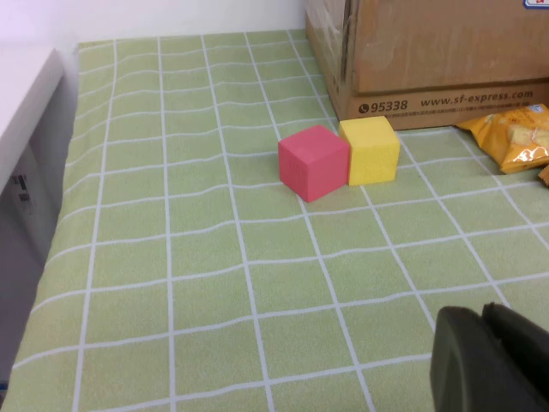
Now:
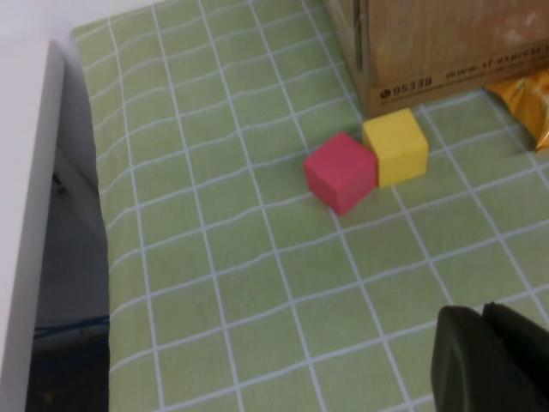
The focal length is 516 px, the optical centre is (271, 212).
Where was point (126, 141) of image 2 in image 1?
[106, 124]
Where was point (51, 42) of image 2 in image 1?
[55, 50]
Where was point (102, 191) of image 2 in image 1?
[69, 164]
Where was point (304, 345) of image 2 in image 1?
[252, 303]
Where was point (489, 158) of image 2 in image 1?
[456, 176]
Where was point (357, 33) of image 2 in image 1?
[346, 40]
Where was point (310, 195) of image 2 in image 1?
[280, 184]
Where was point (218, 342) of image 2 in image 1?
[159, 292]
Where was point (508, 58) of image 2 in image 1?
[478, 95]
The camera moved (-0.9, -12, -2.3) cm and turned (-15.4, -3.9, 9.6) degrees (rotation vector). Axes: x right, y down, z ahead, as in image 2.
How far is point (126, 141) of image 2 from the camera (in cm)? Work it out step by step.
In image 1: (106, 124)
Lens distortion: small
Corrected for the turn = (106, 124) rotated by (15.4, 3.9, -9.6) degrees = (108, 4)
Parallax in y = 4 − 141 = -137 px
Pixels from centre = 4 − 212 = -208 px
Depth = (focal length × move down − pixels from centre × move ahead) / parallax = (516 × (-12) − (-208) × (-2.3)) / (-137) = (-6192 − 478.4) / (-137) = -6670.4 / (-137) = 48.7 cm
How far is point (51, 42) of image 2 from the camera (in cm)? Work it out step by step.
In image 1: (55, 50)
Lens distortion: small
Corrected for the turn = (55, 50) rotated by (15.4, 3.9, -9.6) degrees = (34, -71)
Parallax in y = -71 − 42 = -113 px
Pixels from centre = -71 − 212 = -283 px
Depth = (focal length × move down − pixels from centre × move ahead) / parallax = (516 × (-12) − (-283) × (-2.3)) / (-113) = (-6192 − 650.9) / (-113) = -6842.9 / (-113) = 60.6 cm
